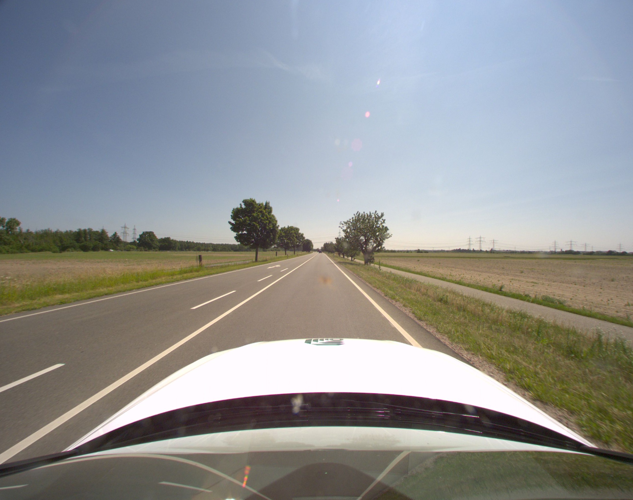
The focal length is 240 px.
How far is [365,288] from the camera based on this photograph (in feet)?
30.5

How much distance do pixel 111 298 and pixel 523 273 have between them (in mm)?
37447

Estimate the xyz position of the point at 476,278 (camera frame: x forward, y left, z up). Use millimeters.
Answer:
(23308, -15330, -2928)

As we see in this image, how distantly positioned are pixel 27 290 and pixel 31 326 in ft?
15.5

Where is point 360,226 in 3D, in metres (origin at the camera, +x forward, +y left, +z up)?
(32.85, -5.47, 3.04)

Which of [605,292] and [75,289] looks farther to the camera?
[605,292]

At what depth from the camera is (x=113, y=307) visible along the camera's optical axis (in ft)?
21.9

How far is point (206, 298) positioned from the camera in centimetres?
788

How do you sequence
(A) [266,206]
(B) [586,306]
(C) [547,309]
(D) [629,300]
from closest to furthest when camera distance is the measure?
(C) [547,309], (B) [586,306], (D) [629,300], (A) [266,206]

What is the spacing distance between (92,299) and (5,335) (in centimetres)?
363

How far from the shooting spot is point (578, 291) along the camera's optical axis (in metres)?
15.8

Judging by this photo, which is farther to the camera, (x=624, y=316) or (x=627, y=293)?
(x=627, y=293)

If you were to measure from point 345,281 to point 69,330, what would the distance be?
30.5 feet

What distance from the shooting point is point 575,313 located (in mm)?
10236

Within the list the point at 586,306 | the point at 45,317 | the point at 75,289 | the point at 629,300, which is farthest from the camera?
the point at 629,300

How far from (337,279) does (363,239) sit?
15877 millimetres

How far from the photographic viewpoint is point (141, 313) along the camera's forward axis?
6016 mm

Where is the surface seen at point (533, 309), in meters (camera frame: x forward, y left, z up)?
(10.83, -9.74, -2.73)

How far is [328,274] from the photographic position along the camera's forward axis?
15.1 m

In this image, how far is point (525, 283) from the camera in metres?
20.1

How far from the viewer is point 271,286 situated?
10433mm

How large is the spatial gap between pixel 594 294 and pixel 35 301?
27.1m

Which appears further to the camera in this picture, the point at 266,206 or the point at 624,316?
the point at 266,206
